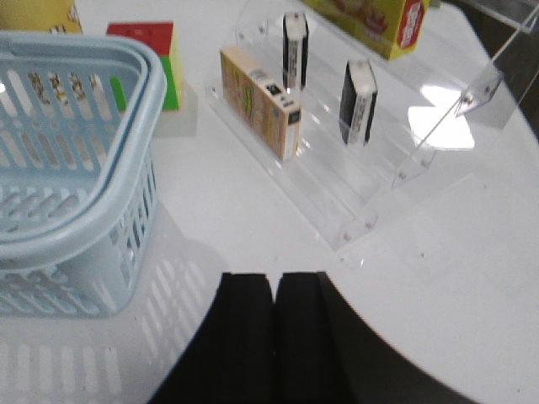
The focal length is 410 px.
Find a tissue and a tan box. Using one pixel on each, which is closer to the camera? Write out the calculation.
Tissue: at (358, 101), depth ≈ 40.0 cm
Tan box: at (262, 104), depth ≈ 50.5 cm
Comparison: 40.0 < 50.5
Closer to the camera: tissue
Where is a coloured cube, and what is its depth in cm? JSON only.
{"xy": [162, 40], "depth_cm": 54.3}
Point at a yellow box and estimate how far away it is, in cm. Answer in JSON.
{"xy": [379, 20], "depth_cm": 41.8}
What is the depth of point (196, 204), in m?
0.488
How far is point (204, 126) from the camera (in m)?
0.574
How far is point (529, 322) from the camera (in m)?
0.410
